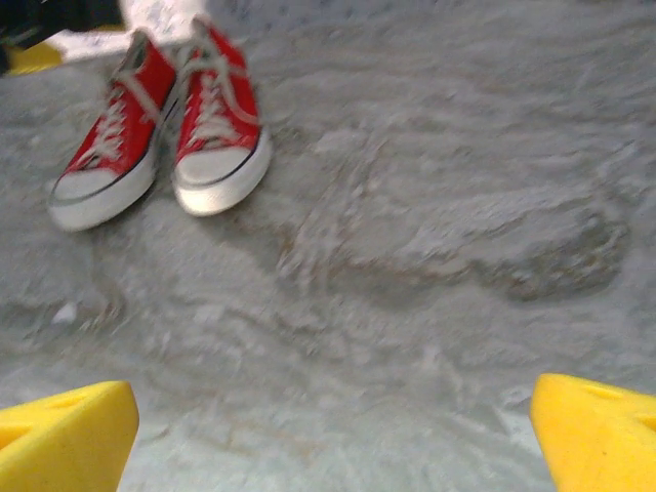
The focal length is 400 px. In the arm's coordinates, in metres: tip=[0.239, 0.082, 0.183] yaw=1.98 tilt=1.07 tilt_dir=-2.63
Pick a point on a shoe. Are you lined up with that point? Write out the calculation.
Shoe: pixel (223, 144)
Going straight down, the gripper lands at: (392, 474)
Offset right in the picture ≈ -0.121 m
Offset up in the picture ≈ 0.263 m
Picture right, in the arm's axes = (cos(yaw), sin(yaw)) = (cos(1.98), sin(1.98)) = (-0.398, 0.917)
Picture up, in the arm's axes = (-sin(yaw), cos(yaw)) = (-0.917, -0.398)
Move = offset right * picture right + offset up * picture up = -0.121 * (-0.398, 0.917) + 0.263 * (-0.917, -0.398) = (-0.193, -0.216) m
Target = tip + move = (0.239, 0.082) + (-0.193, -0.216) = (0.046, -0.134) m
Distance to move = sqrt((-0.193)^2 + (-0.216)^2) = 0.290 m
Lined up (within 0.02 m)? 0.290 >= 0.02, so no
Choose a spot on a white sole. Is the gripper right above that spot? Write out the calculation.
White sole: pixel (201, 200)
Going straight down, the gripper lands at: (392, 474)
Offset right in the picture ≈ -0.136 m
Offset up in the picture ≈ 0.204 m
Picture right, in the arm's axes = (cos(yaw), sin(yaw)) = (cos(1.98), sin(1.98)) = (-0.398, 0.917)
Picture up, in the arm's axes = (-sin(yaw), cos(yaw)) = (-0.917, -0.398)
Move = offset right * picture right + offset up * picture up = -0.136 * (-0.398, 0.917) + 0.204 * (-0.917, -0.398) = (-0.133, -0.206) m
Target = tip + move = (0.239, 0.082) + (-0.133, -0.206) = (0.106, -0.124) m
Distance to move = sqrt((-0.133)^2 + (-0.206)^2) = 0.245 m
Lined up (within 0.02 m)? 0.245 >= 0.02, so no
